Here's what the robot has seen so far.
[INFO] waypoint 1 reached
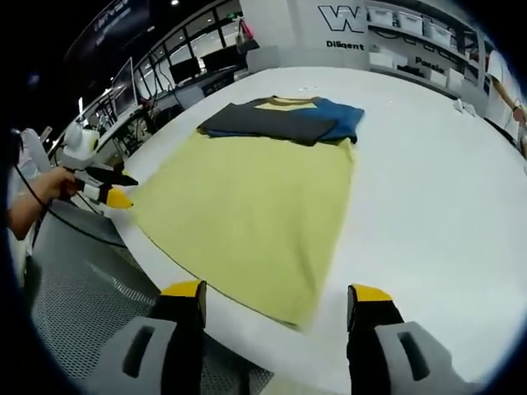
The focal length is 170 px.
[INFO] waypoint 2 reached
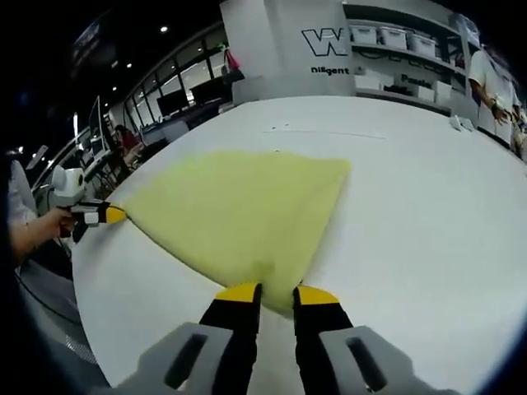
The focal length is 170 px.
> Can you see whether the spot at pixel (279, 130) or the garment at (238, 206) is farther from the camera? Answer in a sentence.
When the spot at pixel (279, 130) and the garment at (238, 206) are compared by camera distance, the farther is the spot at pixel (279, 130).
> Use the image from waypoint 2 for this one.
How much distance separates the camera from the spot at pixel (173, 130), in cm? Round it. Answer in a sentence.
The depth at the spot at pixel (173, 130) is 186 centimeters.
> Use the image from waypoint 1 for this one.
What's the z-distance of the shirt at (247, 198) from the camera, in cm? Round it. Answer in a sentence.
From where the picture was taken, the shirt at (247, 198) is about 20 centimeters away.
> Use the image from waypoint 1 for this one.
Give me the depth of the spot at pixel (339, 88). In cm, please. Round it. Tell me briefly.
The spot at pixel (339, 88) sits 42 centimeters from the camera.
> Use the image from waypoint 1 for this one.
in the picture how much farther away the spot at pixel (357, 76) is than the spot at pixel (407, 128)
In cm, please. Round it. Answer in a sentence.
The front-to-back separation from the spot at pixel (407, 128) back to the spot at pixel (357, 76) is 30 centimeters.
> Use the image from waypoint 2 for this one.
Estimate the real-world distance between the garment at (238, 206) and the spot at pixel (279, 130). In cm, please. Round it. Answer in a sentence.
The spot at pixel (279, 130) lies at a distance from the garment at (238, 206) of about 28 centimeters.
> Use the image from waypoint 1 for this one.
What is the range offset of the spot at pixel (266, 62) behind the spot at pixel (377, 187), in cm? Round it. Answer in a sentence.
The distance from the camera to the spot at pixel (266, 62) exceeds that to the spot at pixel (377, 187) by 156 centimeters.
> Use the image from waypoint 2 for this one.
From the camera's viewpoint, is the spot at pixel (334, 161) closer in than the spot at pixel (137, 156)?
Yes
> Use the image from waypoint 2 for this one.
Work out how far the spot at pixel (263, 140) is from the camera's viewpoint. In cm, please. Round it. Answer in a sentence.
Along the camera's viewing axis, the spot at pixel (263, 140) is 37 centimeters out.
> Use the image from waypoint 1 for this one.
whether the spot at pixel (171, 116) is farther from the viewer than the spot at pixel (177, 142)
Yes
